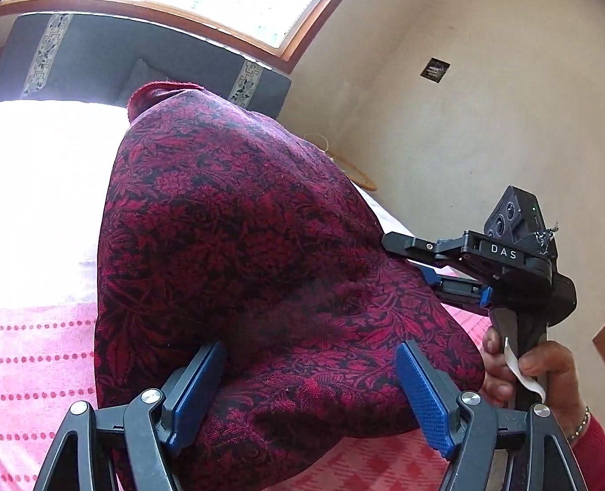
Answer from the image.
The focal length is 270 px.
The point at <299, 107> has a depth from the camera of one hundred sixty-three centimetres.
The range from the camera to the point at <409, 207> is one hundred sixty-one centimetres.
The point at <444, 324> sits fourteen centimetres from the camera.
The direct distance between the point at <304, 40> and the point at <426, 237> works out to one hundred forty-one centimetres.
The camera sees the point at <426, 237> at a depth of one hundred fifty-three centimetres.
The point at <304, 40> sits one hundred thirty centimetres from the camera.
